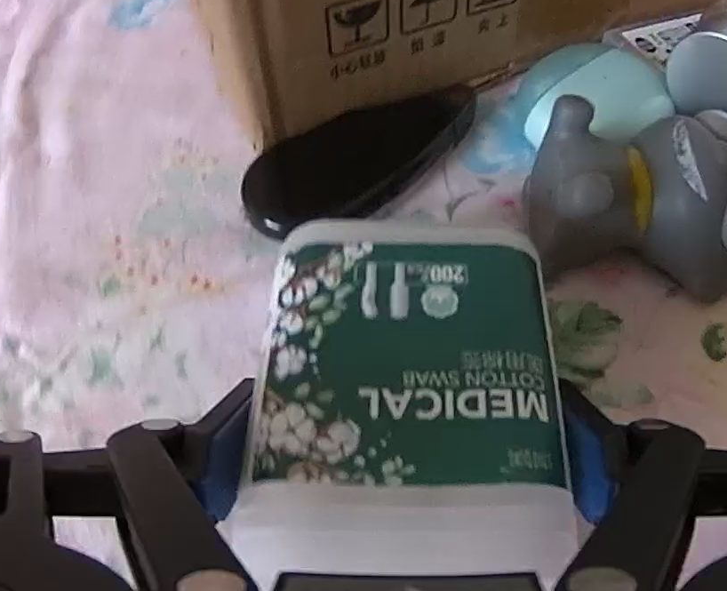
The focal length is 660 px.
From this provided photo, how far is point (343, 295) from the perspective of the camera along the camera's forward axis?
5.09 inches

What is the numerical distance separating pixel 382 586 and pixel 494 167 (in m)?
0.17

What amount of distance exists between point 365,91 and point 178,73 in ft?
0.27

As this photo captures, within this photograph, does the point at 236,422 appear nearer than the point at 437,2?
Yes

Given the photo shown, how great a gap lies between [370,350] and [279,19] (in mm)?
104

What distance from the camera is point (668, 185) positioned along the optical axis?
0.16 meters

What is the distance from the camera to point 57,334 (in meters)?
0.18

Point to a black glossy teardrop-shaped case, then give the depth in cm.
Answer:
(356, 164), 19.7 cm

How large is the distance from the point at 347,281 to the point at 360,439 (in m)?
0.03

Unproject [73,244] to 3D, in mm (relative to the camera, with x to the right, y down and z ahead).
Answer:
(-93, -15, 198)

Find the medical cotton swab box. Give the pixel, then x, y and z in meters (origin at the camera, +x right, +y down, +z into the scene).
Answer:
[404,360], at (0.007, 0.012, 0.120)

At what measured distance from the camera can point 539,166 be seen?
17.0cm

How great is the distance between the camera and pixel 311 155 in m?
0.20

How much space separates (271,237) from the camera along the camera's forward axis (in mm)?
189

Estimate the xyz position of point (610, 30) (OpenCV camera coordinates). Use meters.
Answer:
(0.096, -0.103, 0.231)

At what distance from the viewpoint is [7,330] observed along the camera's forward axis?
180 mm

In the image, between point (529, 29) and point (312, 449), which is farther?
point (529, 29)

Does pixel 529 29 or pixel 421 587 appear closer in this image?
pixel 421 587

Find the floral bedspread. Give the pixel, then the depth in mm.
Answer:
(14,171), 217 mm

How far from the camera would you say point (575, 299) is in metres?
0.18

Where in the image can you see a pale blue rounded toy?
(592, 83)
